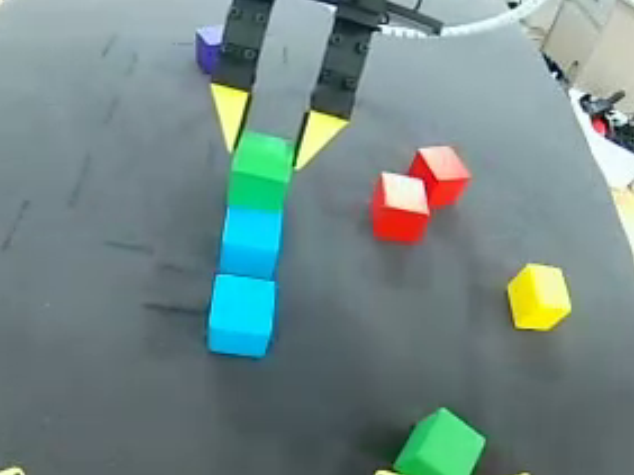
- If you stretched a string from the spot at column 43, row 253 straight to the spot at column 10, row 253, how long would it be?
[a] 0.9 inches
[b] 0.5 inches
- a
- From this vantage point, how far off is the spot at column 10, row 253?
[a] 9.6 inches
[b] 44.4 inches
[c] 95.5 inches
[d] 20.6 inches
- a
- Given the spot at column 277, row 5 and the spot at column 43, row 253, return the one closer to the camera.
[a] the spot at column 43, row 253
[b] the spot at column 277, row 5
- a
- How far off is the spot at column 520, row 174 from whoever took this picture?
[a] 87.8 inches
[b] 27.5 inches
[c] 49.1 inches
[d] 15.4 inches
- d
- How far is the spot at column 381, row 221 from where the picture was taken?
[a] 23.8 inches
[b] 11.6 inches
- b
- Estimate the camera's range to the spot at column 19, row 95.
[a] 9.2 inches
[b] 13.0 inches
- b
